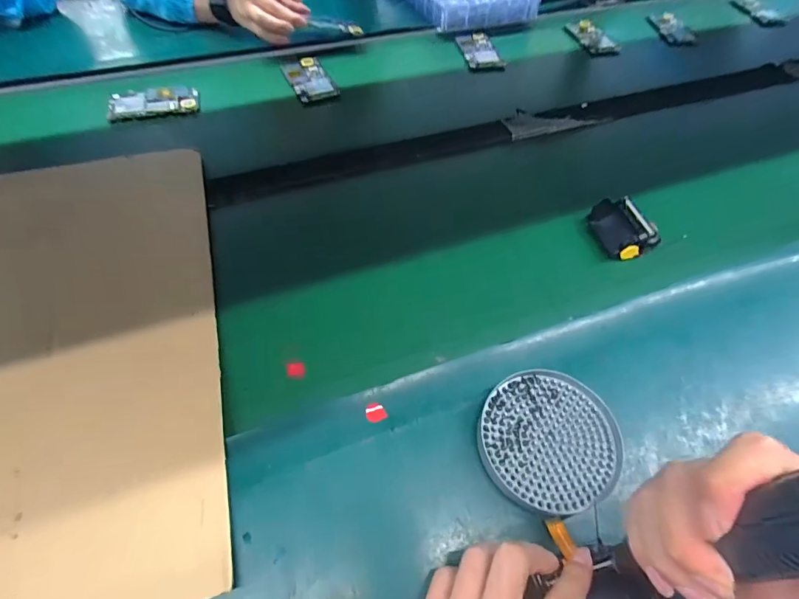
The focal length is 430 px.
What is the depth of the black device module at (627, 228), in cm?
49.9
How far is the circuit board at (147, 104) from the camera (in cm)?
62.7
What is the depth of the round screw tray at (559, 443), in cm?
36.0
